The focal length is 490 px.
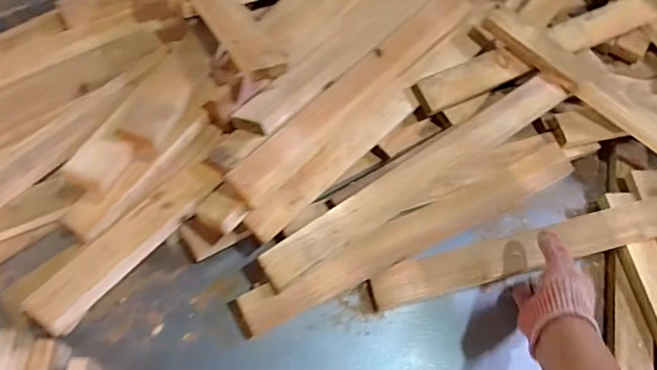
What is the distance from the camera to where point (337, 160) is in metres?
0.64

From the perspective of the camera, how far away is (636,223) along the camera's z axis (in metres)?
0.68

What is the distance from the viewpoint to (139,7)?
0.80 m

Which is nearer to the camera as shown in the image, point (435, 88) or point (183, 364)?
point (183, 364)

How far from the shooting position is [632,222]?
2.215ft

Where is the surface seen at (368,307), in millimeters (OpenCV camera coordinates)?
(51, 155, 628)

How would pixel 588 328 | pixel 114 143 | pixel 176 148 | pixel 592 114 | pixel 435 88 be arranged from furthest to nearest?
pixel 592 114 > pixel 435 88 > pixel 176 148 > pixel 114 143 > pixel 588 328

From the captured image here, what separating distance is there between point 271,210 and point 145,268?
18.5 cm

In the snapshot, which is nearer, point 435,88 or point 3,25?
point 435,88

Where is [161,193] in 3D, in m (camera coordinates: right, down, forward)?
(-0.199, 0.010, 0.587)

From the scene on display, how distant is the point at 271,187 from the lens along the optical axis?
0.56m

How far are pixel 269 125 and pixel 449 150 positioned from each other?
0.25 metres

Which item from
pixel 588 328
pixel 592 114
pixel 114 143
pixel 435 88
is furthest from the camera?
pixel 592 114

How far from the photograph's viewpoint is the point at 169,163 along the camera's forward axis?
61.0 cm

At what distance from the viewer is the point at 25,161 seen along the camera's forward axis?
2.046ft

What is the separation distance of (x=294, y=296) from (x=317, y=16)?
1.226 ft

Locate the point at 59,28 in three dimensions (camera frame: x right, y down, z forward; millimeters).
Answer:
(-421, -245, 774)

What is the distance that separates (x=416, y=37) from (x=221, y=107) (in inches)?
12.24

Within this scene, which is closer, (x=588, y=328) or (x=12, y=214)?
(x=588, y=328)

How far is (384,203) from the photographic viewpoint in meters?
0.62

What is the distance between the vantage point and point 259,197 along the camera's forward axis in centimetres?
54.7

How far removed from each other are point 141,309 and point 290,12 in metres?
0.43

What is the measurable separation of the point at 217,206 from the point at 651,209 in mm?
596
